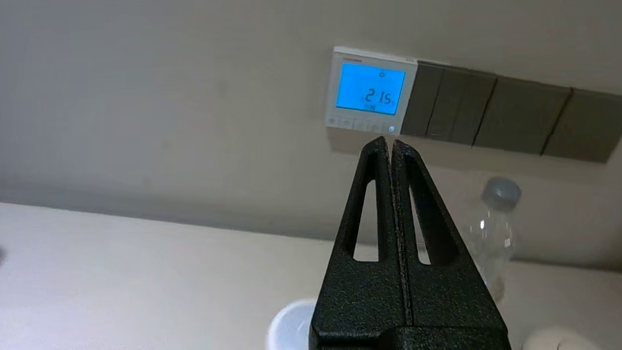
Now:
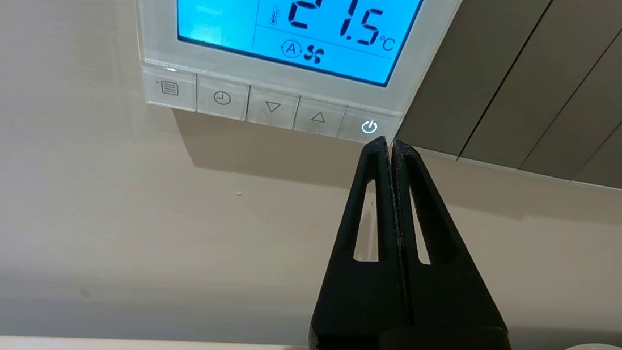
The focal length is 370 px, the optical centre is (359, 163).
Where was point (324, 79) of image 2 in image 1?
[376, 114]
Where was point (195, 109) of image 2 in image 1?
[338, 126]
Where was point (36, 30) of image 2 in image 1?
[294, 108]
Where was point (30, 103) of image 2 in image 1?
[285, 130]
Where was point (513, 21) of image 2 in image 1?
[430, 93]
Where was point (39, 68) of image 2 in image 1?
[291, 119]
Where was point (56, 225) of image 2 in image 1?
[277, 180]
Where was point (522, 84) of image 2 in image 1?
[439, 110]
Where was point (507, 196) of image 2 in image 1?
[456, 159]
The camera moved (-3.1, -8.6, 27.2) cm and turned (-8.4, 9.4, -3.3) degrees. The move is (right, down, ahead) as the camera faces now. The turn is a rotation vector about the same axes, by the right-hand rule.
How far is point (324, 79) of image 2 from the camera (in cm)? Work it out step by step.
In image 1: (376, 114)
Lens distortion: small
With the camera's turn undone = (376, 114) rotated by (8.4, -9.4, 3.3) degrees = (319, 56)
Disparity in y = 56 − 79 = -23 px
Pixels from centre = 56 − 163 = -107 px
Depth = (focal length × move down − pixels from centre × move ahead) / disparity = (370 × (-8.6) − (-107) × 27.2) / (-23) = (-3182 − (-2910.4)) / (-23) = -271.6 / (-23) = 11.8 cm
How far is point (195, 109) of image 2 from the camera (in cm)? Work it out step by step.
In image 1: (338, 126)
Lens distortion: small
With the camera's turn undone = (338, 126) rotated by (8.4, -9.4, 3.3) degrees = (278, 65)
Disparity in x = 278 − 195 = 83 px
Pixels from centre = 278 − 359 = -81 px
Depth = (focal length × move right − pixels from centre × move ahead) / disparity = (370 × (-3.1) − (-81) × 27.2) / 83 = (-1147 − (-2203.2)) / 83 = 1056.2 / 83 = 12.7 cm
